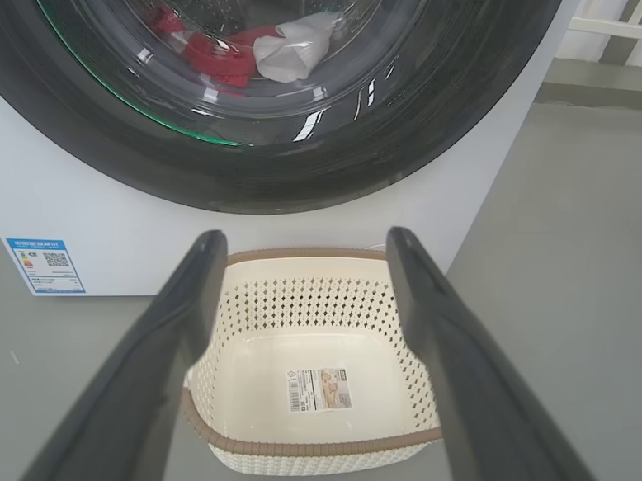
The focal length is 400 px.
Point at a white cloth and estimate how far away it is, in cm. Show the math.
Location: (289, 54)
Edge pixels: (256, 62), (329, 39)
Apparent span = √((329 - 256)² + (62 - 39)²) = 77 px
True span ≈ 8.8 cm
Distance = focal length · true span / apparent span = 400 · 8.8 / 77 = 45.7 cm
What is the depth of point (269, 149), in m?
0.40
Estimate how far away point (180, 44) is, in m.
0.44
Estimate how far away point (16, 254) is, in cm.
51.9
